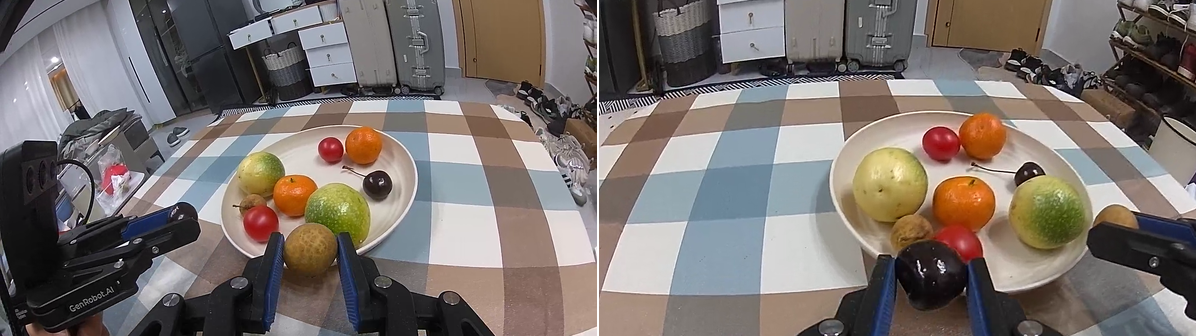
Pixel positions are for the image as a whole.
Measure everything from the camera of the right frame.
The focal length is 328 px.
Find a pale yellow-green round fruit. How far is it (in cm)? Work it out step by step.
Pixel: (890, 184)
Edges: (855, 199), (924, 168)
Span in the image = √((924 - 855)² + (199 - 168)²) = 76 px
Actual span ≈ 5.5 cm
Distance from the camera = focal length · actual span / span in the image = 328 · 5.5 / 76 = 23.7 cm
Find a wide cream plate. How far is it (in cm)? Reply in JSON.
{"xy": [882, 129], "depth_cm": 32.9}
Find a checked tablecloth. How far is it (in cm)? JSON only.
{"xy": [690, 187], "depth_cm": 25.6}
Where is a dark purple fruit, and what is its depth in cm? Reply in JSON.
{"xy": [931, 276], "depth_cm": 13.2}
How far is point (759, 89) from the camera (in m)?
0.43
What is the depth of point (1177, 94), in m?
1.40
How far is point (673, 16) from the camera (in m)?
1.32
